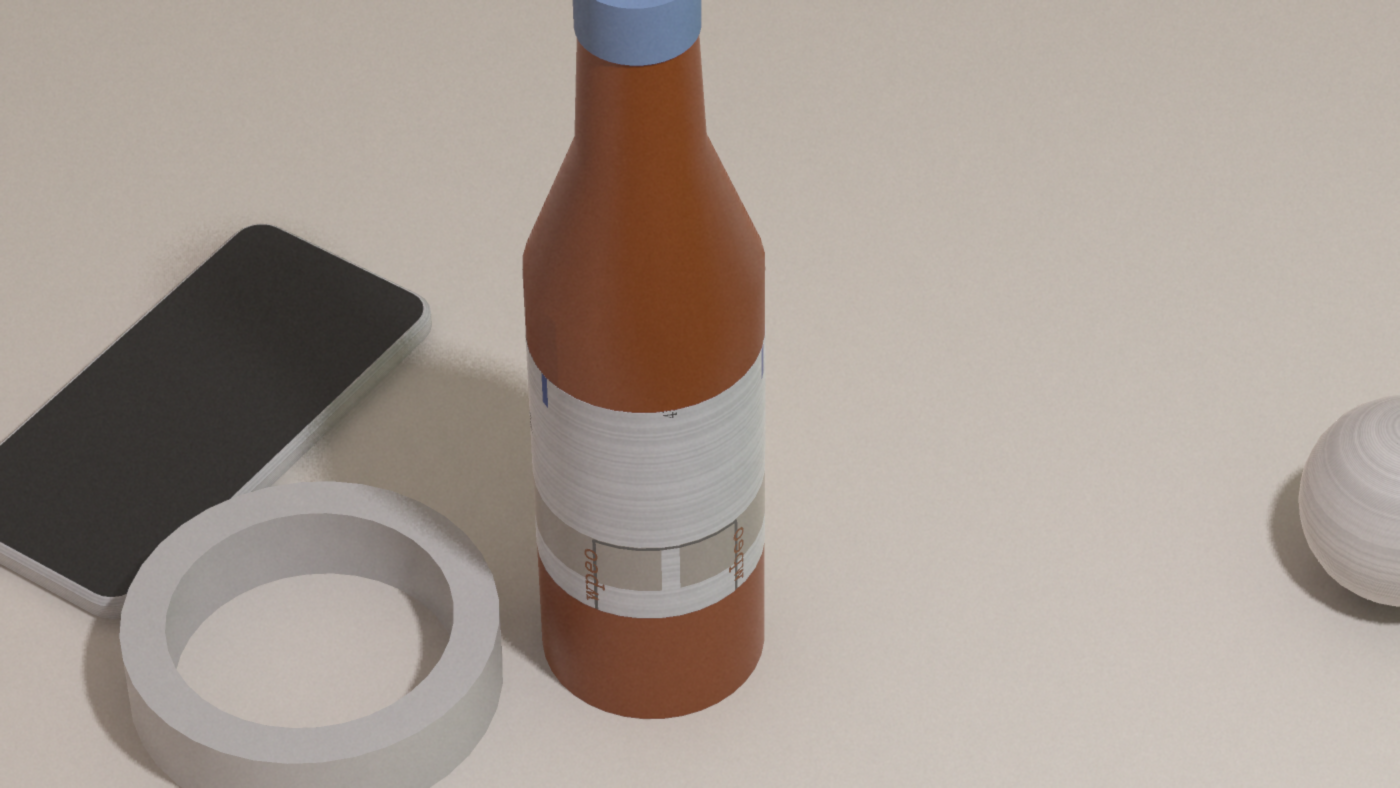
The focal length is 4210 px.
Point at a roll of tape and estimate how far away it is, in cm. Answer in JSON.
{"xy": [299, 546], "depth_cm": 114.3}
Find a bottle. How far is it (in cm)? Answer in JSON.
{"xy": [646, 382], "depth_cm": 102.5}
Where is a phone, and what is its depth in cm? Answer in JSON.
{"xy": [196, 408], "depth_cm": 118.6}
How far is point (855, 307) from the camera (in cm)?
122.4
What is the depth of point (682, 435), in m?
1.040
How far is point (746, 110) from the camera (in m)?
1.286
